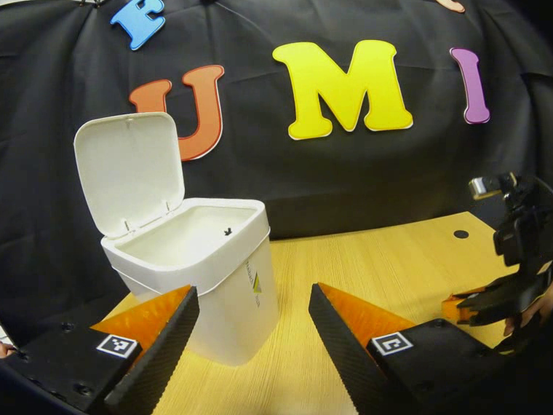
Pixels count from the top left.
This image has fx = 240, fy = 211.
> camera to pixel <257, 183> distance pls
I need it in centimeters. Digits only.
60.9
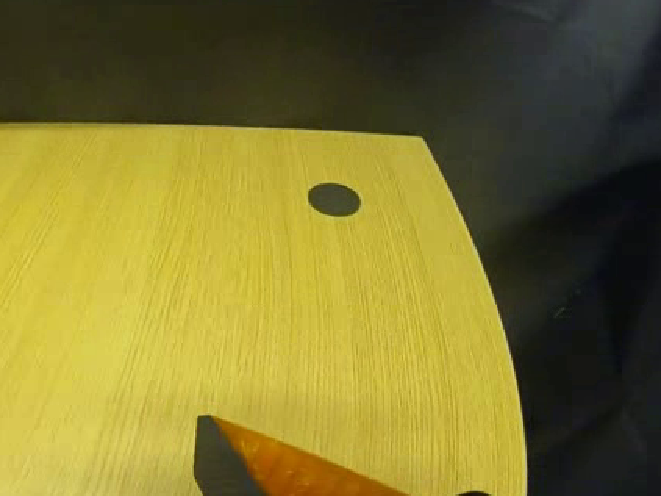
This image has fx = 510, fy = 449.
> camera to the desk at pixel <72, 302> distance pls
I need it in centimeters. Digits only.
35.5
